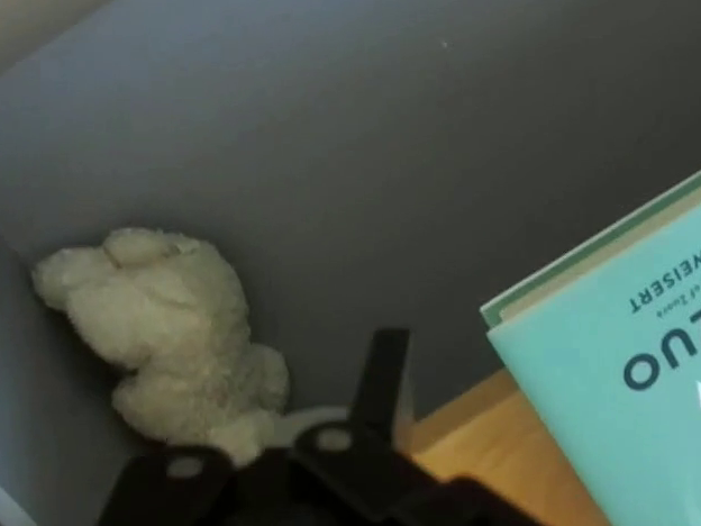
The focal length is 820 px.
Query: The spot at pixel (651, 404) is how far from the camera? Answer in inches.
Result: 11.1
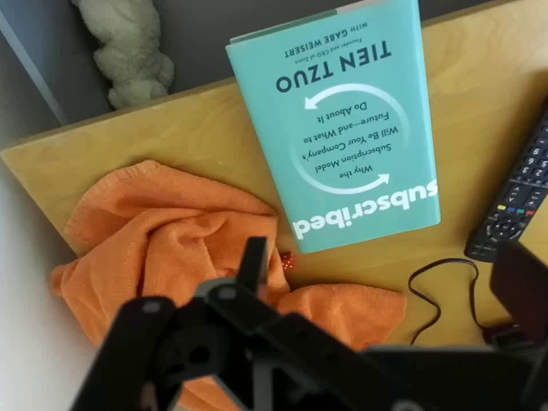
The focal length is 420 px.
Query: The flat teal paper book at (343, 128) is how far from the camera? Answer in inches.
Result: 15.4
